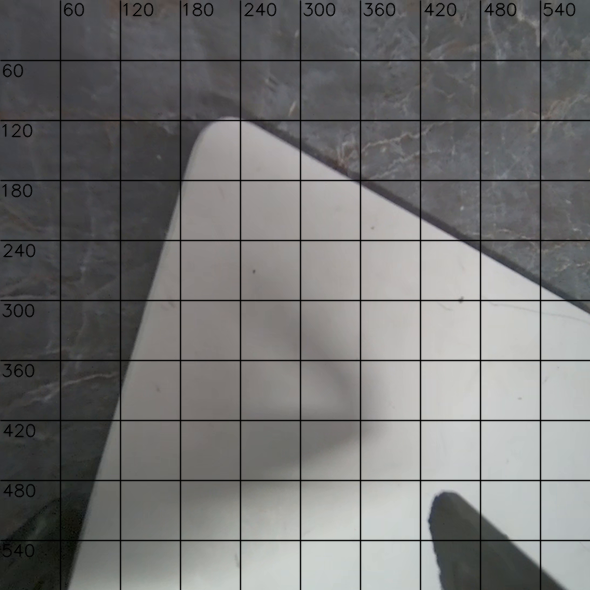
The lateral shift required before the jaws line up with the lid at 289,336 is 1.2 cm to the right.
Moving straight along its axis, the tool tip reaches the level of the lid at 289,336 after 3.5 cm.
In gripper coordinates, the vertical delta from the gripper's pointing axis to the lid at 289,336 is 3.2 cm up.
